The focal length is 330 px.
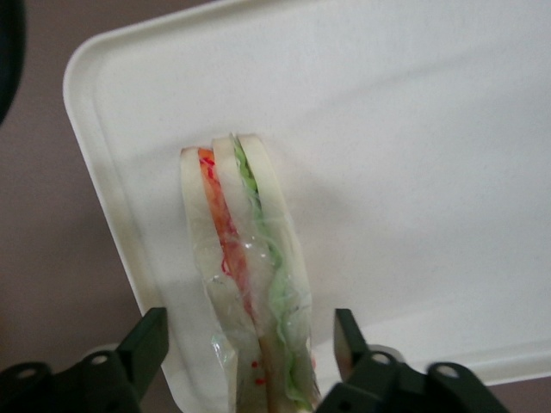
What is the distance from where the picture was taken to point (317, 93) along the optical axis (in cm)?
19.2

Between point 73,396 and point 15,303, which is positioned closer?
point 73,396

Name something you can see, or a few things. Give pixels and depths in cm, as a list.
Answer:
- upright sandwich [245, 276]: 14.8 cm

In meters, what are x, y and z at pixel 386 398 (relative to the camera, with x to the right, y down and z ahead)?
(0.029, 0.051, 0.090)

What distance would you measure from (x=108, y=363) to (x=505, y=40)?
0.241 m

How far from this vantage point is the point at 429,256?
0.703 feet

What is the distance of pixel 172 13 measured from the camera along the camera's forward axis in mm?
187

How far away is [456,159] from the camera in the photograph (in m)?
0.198

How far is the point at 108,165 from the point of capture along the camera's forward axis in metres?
0.205

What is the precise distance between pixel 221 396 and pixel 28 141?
0.712ft

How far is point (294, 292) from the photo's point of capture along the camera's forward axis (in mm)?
146

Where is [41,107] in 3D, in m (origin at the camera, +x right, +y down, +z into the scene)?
(-0.144, -0.063, 0.202)

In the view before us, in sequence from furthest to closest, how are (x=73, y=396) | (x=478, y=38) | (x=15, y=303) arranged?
(x=15, y=303)
(x=478, y=38)
(x=73, y=396)

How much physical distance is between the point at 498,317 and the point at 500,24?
0.590 feet

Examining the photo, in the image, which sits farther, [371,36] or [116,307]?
[116,307]

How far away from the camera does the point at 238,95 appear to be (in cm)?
19.4

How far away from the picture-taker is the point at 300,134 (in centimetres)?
19.8

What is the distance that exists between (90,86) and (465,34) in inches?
8.41
